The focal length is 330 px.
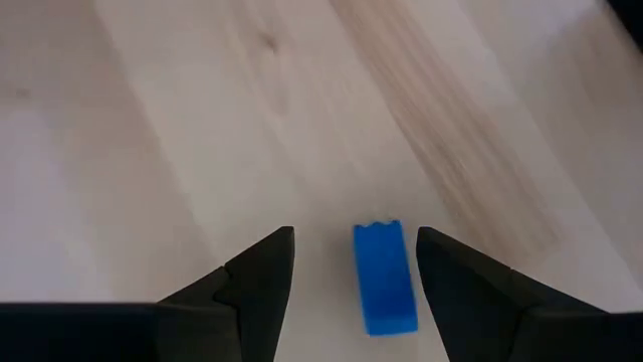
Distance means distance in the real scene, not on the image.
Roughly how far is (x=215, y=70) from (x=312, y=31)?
0.152ft

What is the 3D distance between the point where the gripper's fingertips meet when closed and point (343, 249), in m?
0.02

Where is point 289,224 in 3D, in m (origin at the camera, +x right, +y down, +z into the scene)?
(-0.014, 0.017, 0.135)

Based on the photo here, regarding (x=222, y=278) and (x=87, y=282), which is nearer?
(x=222, y=278)

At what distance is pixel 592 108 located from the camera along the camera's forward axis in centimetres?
12.5

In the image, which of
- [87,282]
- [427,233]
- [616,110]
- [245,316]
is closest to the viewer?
[245,316]

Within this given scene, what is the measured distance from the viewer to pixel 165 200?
5.61 inches

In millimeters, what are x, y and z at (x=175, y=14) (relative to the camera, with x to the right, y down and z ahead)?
(-69, -78, 148)

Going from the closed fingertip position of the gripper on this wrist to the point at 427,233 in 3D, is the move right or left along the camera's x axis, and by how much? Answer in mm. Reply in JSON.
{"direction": "right", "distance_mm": 21}

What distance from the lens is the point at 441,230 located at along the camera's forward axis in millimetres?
128

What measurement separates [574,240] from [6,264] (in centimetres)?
24.5

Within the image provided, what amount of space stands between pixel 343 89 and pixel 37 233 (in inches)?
6.08

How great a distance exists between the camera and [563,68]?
12.7 cm

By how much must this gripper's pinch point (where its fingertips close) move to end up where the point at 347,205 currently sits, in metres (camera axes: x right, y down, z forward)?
(-0.001, -0.010, 0.024)

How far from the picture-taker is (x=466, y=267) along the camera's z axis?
75 mm

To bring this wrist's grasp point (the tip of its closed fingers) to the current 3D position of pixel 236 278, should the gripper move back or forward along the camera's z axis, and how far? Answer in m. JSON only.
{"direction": "back", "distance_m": 0.042}

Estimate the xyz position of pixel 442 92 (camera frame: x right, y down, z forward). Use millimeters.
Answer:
(48, -38, 132)

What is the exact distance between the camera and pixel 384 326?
0.362 feet

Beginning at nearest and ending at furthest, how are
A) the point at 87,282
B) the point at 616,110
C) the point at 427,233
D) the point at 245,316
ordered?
1. the point at 245,316
2. the point at 427,233
3. the point at 616,110
4. the point at 87,282

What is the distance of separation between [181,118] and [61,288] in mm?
94

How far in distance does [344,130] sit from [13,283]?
167 mm

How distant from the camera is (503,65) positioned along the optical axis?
13.0 centimetres

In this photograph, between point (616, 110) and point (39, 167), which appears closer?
point (616, 110)

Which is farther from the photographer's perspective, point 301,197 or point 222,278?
point 301,197

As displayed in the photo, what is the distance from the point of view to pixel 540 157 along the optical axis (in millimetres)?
126

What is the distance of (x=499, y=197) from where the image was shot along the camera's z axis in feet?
0.42

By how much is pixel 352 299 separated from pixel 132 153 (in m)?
0.12
